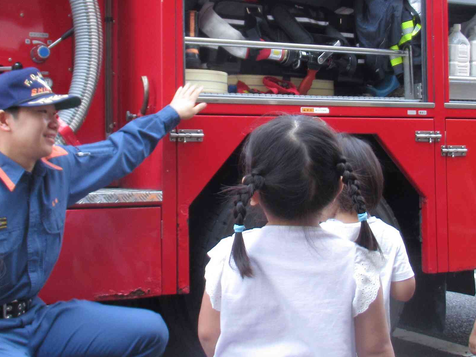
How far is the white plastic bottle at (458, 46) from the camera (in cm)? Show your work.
Opposite edges: (459, 24), (459, 76)
Real span ≈ 26.4 cm
Apparent span = 76 - 24 = 52 px
Focal length ≈ 790 px
Depth = focal length × real span / apparent span = 790 × 26.4 / 52 = 401.1 cm
